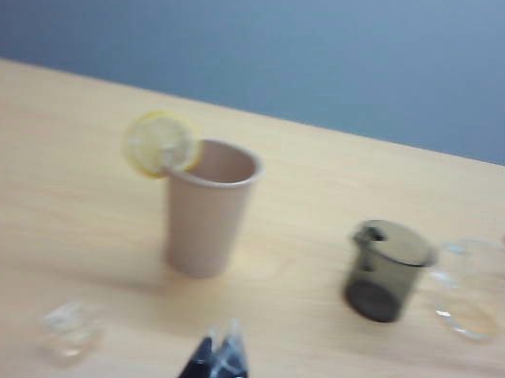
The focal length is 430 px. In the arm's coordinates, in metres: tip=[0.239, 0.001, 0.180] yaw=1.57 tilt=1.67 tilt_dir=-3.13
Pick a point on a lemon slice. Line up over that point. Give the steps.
Lemon slice: pixel (160, 144)
Going straight down, the gripper lands: below the image
Offset right in the image: about -0.058 m
Offset up in the image: about 0.227 m
Image right, in the arm's axes = (cos(yaw), sin(yaw)) = (cos(1.57), sin(1.57)) = (0.001, 1.000)
Image up, in the arm's axes = (-sin(yaw), cos(yaw)) = (-1.000, 0.001)
Move = offset right * image right + offset up * image up = -0.058 * (0.001, 1.000) + 0.227 * (-1.000, 0.001) = (-0.227, -0.058) m
Goal = tip + move = (0.239, 0.001) + (-0.227, -0.058) = (0.012, -0.057) m
Distance to move = sqrt((-0.227)^2 + (-0.058)^2) = 0.234 m
Lined up to begin with (within 0.02 m)? 0.234 >= 0.02, so no
